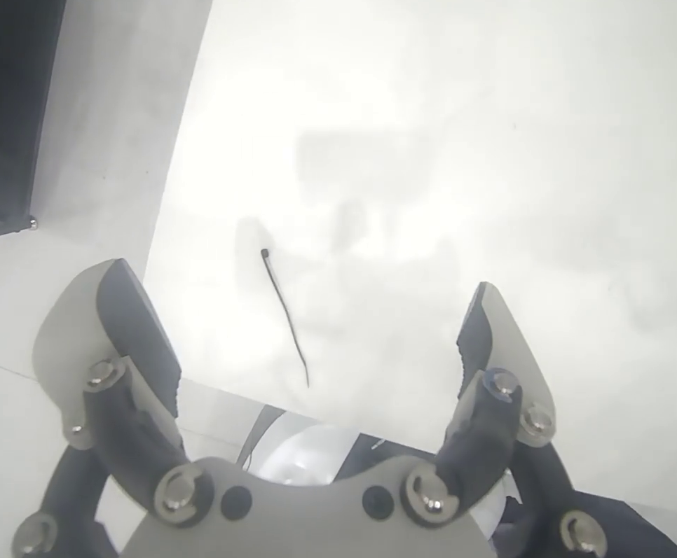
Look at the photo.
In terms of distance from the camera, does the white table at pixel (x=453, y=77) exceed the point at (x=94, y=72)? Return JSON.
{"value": false}
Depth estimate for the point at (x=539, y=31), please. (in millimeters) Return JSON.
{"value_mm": 169}
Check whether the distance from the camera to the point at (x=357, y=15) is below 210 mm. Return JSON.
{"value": true}
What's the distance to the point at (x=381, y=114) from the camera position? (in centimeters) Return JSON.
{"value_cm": 17.8}
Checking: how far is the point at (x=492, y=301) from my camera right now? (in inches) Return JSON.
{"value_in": 4.4}
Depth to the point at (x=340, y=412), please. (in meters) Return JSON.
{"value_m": 0.242}
